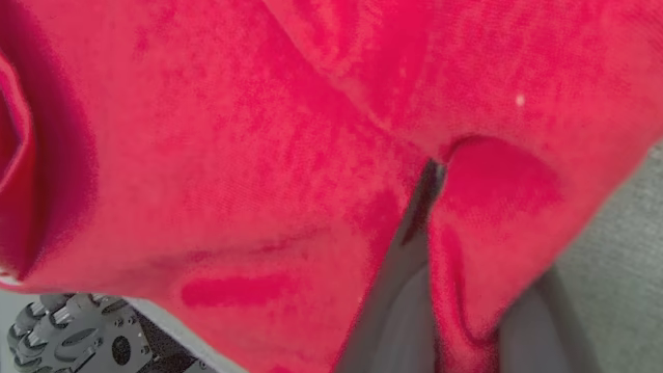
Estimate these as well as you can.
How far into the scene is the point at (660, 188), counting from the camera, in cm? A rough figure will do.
9 centimeters.
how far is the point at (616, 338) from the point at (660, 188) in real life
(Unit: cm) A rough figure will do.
Looks like 3 centimeters.
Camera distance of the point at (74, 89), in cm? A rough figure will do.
17 centimeters or so.
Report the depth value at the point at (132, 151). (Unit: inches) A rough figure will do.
It's about 6 inches away.
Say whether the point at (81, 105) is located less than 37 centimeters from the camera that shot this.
Yes
